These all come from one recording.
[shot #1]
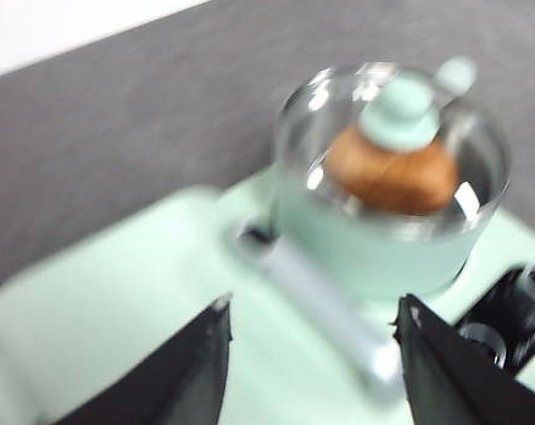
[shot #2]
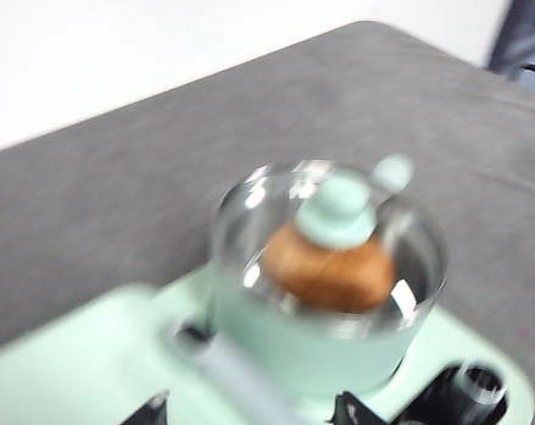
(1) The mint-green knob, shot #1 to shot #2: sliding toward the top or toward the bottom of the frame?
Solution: toward the bottom
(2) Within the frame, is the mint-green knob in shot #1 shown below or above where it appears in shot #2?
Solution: above
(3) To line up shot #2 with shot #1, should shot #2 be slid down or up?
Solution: up
